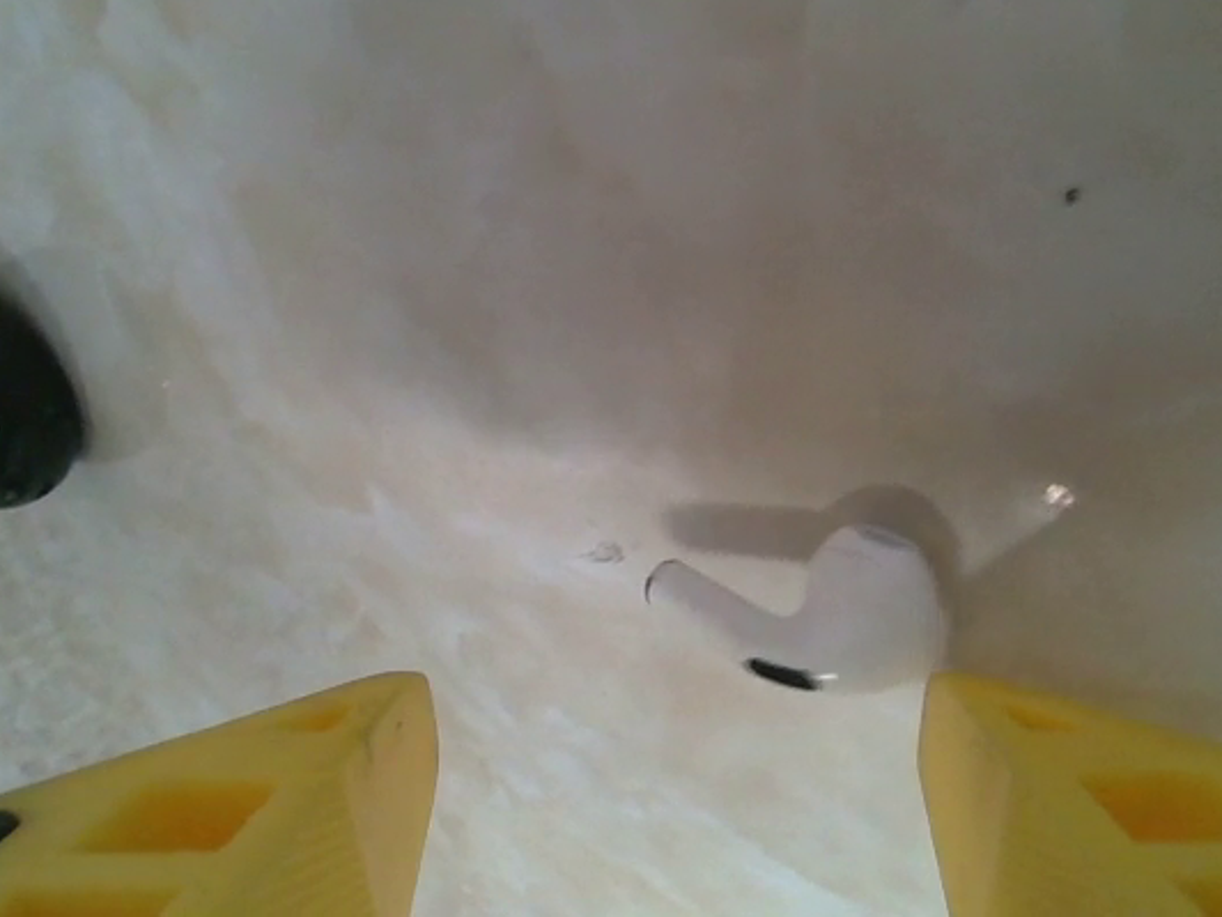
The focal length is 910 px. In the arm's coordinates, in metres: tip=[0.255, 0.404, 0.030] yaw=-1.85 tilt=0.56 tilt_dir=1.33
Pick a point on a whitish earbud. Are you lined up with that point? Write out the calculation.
Whitish earbud: pixel (869, 628)
Spot straight below the gripper: (744, 634)
Offset right in the image ≈ 0.015 m
Offset up in the image ≈ 0.007 m
Image right, in the arm's axes = (cos(yaw), sin(yaw)) = (cos(-1.85), sin(-1.85)) = (-0.276, -0.961)
Image up, in the arm's axes = (-sin(yaw), cos(yaw)) = (0.961, -0.276)
Move = offset right × image right + offset up × image up = 0.015 × (-0.276, -0.961) + 0.007 × (0.961, -0.276) = (0.003, -0.016) m
New position = tip + move = (0.255, 0.404) + (0.003, -0.016) = (0.258, 0.388) m
Distance to move = √(0.003² + (-0.016)²) = 0.016 m
Lined up (within 0.02 m)? 0.016 < 0.02, so yes
